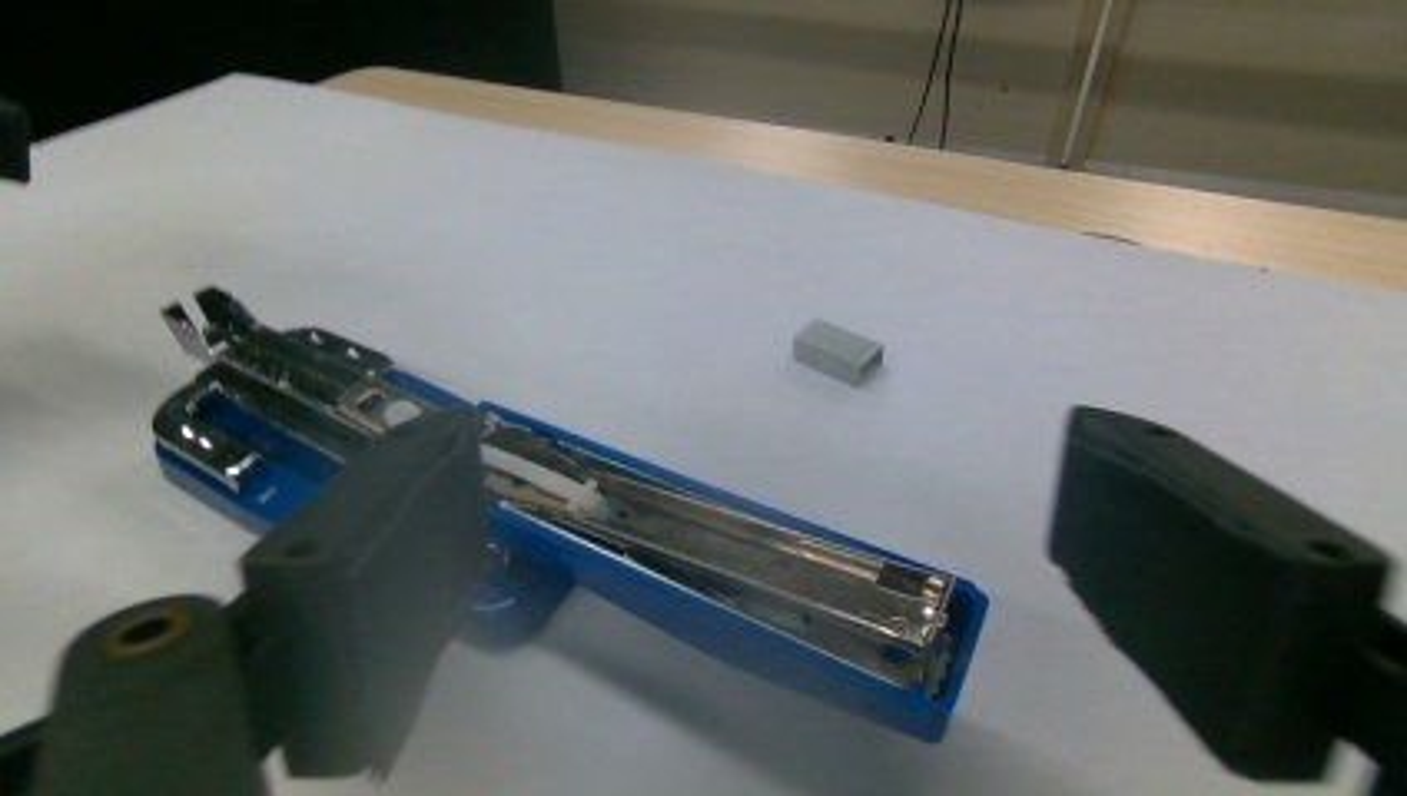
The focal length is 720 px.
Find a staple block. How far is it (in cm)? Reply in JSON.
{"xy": [834, 349], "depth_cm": 21.1}
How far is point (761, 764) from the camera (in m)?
0.132
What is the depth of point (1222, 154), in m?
1.168
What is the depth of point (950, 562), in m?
0.162
